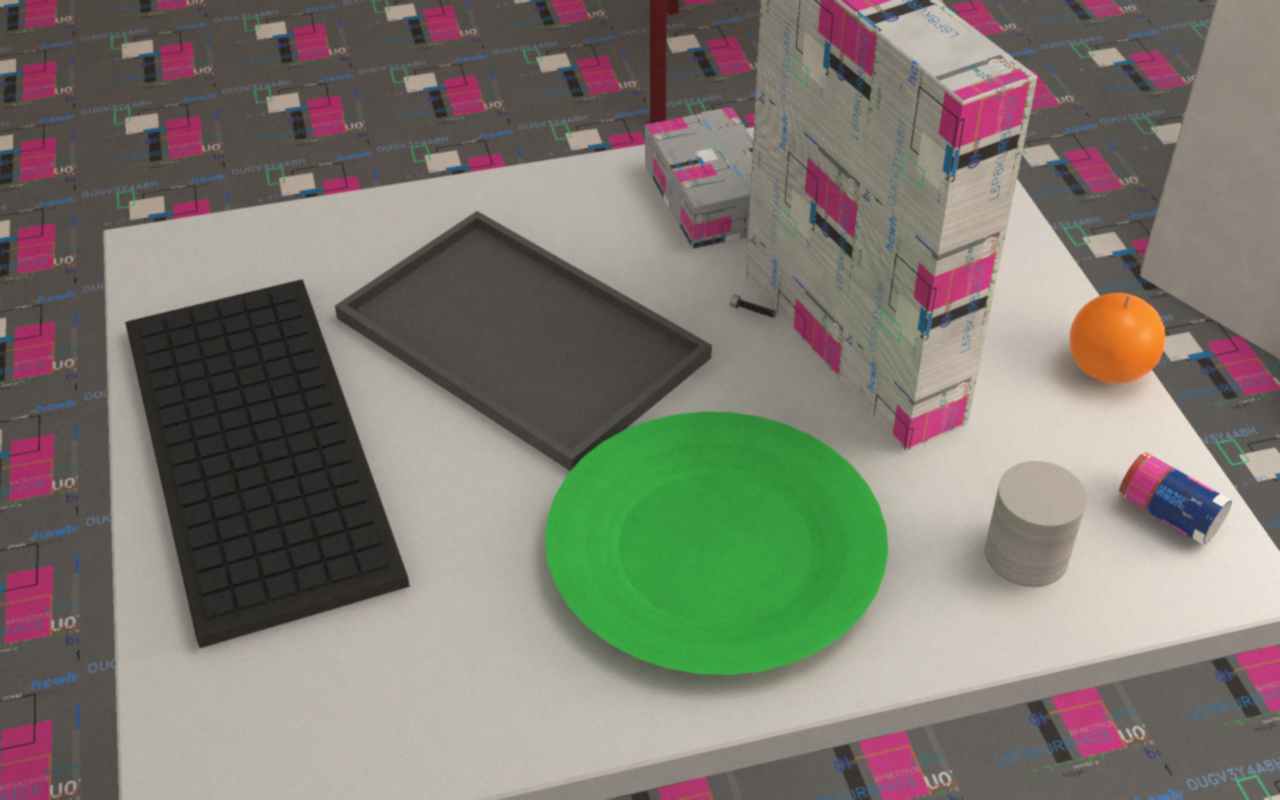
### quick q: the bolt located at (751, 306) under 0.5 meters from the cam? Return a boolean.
False

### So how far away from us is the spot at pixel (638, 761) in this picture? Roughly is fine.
0.89 meters.

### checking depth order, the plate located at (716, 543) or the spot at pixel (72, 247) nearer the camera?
The plate located at (716, 543).

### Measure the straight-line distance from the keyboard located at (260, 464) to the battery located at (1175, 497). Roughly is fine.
0.59 meters.

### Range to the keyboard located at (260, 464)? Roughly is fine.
1.04 meters.

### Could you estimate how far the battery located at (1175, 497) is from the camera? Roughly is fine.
0.99 meters.

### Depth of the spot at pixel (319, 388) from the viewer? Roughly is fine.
1.08 meters.

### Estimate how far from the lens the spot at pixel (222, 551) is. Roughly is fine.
0.99 meters.

